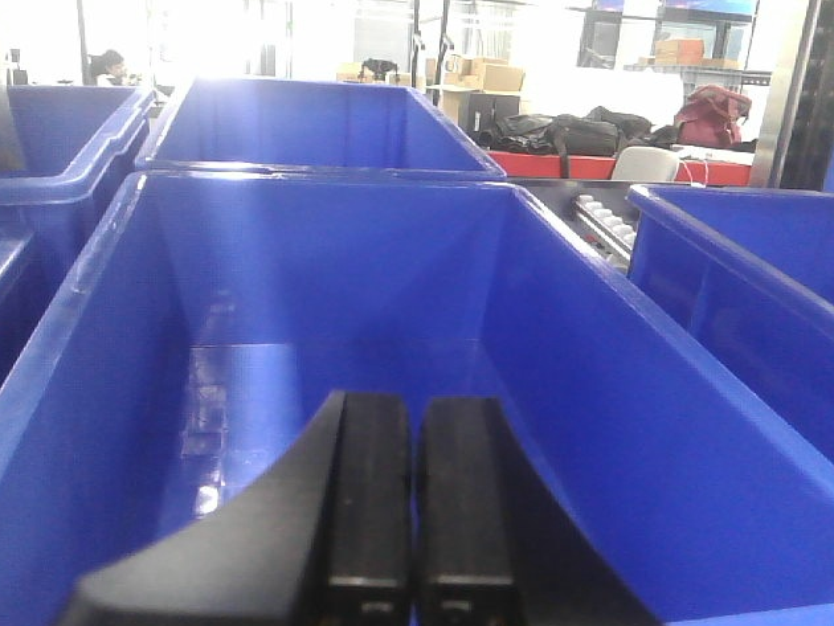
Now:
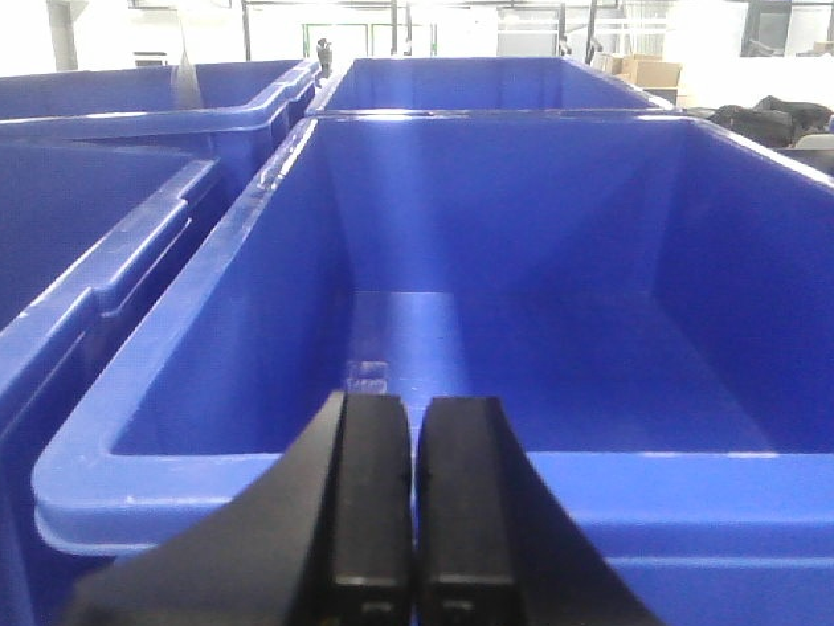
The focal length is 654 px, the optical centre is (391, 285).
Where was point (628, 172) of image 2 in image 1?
[457, 233]
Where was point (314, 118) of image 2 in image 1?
[143, 173]
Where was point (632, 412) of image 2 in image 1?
hidden
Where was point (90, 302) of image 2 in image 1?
out of view
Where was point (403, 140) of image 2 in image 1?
[240, 200]
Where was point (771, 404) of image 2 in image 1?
[568, 465]
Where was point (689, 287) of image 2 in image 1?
[508, 343]
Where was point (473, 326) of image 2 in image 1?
[312, 383]
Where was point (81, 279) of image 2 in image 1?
out of view
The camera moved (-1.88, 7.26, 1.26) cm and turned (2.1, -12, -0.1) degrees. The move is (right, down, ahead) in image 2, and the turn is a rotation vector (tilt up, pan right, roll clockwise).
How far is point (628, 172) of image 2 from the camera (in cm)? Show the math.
Match in image 1: (457, 233)
Lens distortion: small
With the camera's turn undone = (457, 233) rotated by (-2.1, 12, 0.1) degrees = (600, 256)
Parallax in y = 256 − 172 = 84 px
Pixels from centre = 256 − 285 = -29 px
Depth = (focal length × move down − pixels from centre × move ahead) ÷ parallax = (654 × 7.26 − (-29) × 1.26) ÷ 84 = (4748.04 − (-36.54)) ÷ 84 = 4784.58 ÷ 84 = 57.0 cm
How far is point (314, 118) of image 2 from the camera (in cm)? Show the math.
Match in image 1: (143, 173)
Lens distortion: small
With the camera's turn undone = (143, 173) rotated by (-2.1, 12, 0.1) degrees = (291, 203)
Parallax in y = 203 − 118 = 85 px
Pixels from centre = 203 − 285 = -82 px
Depth = (focal length × move down − pixels from centre × move ahead) ÷ parallax = (654 × 7.26 − (-82) × 1.26) ÷ 85 = (4748.04 − (-103.32)) ÷ 85 = 4851.36 ÷ 85 = 57.1 cm
